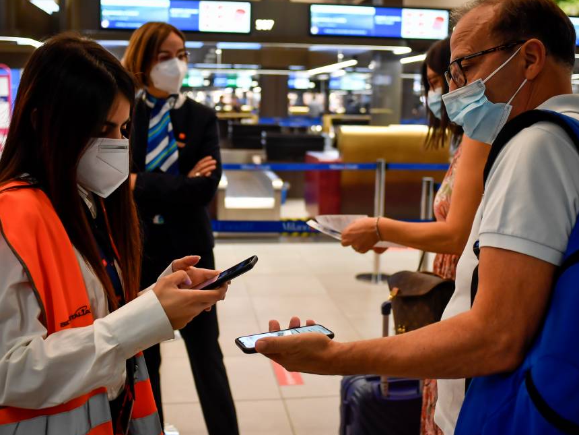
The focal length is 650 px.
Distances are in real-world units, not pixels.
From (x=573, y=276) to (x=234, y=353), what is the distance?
11.6 ft

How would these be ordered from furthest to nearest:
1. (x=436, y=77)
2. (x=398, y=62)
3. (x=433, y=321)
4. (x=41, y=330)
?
(x=398, y=62)
(x=436, y=77)
(x=433, y=321)
(x=41, y=330)

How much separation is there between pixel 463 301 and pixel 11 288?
89 centimetres

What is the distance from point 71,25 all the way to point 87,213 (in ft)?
23.0

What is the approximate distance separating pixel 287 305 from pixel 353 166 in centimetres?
248

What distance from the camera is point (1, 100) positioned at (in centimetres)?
780

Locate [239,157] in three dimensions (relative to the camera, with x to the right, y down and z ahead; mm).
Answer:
(-864, -1037, 11339)

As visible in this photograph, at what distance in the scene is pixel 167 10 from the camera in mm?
7775

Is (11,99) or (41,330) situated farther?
(11,99)

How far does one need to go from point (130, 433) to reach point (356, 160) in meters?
7.33

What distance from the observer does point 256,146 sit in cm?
1170

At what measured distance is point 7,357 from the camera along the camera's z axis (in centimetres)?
116

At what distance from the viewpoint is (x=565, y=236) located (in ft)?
3.35

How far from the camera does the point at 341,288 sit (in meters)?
5.91

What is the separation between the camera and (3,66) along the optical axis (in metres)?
8.04

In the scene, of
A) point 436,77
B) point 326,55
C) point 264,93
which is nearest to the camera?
point 436,77

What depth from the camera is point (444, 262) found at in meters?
2.24

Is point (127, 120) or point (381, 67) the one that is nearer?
point (127, 120)

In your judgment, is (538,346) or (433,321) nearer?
(538,346)

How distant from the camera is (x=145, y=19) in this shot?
7602 millimetres

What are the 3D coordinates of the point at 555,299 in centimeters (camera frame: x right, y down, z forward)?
(41, 13, 101)

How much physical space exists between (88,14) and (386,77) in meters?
4.51

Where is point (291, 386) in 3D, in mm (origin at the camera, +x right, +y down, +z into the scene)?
(15, 984, 3821)
